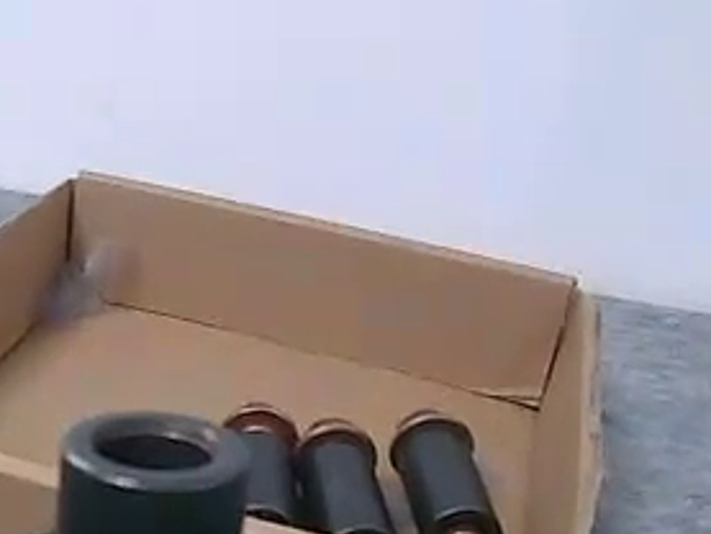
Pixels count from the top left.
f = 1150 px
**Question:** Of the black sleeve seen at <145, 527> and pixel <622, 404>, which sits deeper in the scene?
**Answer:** My answer is pixel <622, 404>.

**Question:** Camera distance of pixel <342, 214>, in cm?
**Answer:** Somewhere near 43.4 centimeters.

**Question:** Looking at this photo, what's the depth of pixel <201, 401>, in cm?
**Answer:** Around 31.1 centimeters.

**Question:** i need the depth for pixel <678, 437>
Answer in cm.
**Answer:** That's 34.0 centimeters.

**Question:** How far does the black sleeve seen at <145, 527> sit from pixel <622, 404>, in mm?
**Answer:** Close to 268 millimeters.

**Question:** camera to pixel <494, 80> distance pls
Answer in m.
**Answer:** Depth: 0.406 meters.

